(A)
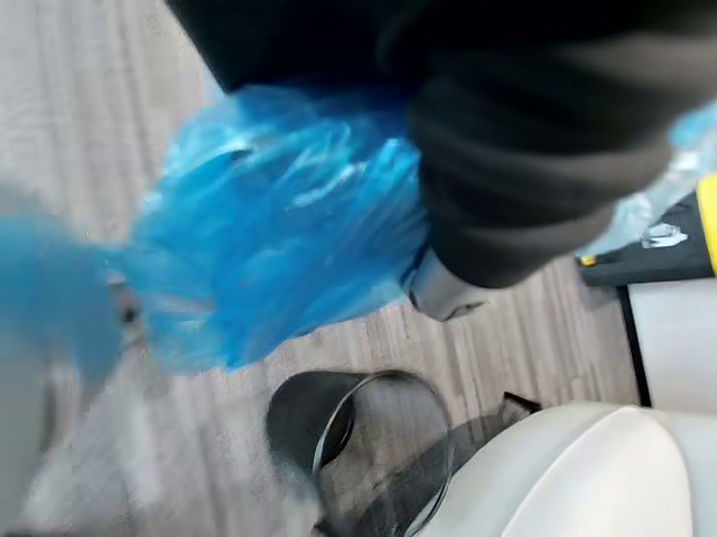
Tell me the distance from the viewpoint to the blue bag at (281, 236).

9.2 centimetres.

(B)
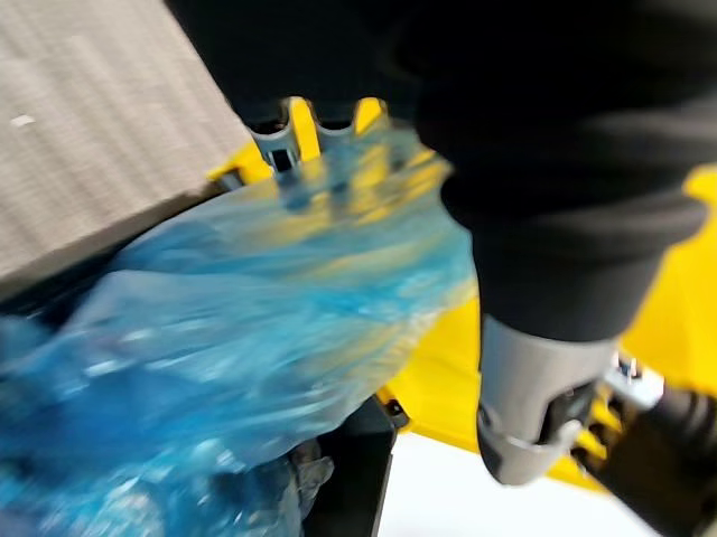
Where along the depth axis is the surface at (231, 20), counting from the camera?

6.1 centimetres.

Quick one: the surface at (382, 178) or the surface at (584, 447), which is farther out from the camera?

The surface at (584, 447).

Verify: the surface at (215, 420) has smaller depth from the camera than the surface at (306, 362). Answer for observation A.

Yep.

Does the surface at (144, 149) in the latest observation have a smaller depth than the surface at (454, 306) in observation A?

Nope.

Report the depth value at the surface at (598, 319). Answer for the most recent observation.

7.3 centimetres.

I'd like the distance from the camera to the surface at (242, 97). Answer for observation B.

8.1 centimetres.

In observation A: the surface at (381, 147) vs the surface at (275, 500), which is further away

The surface at (275, 500).

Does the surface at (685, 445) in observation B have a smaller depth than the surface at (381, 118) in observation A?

Nope.

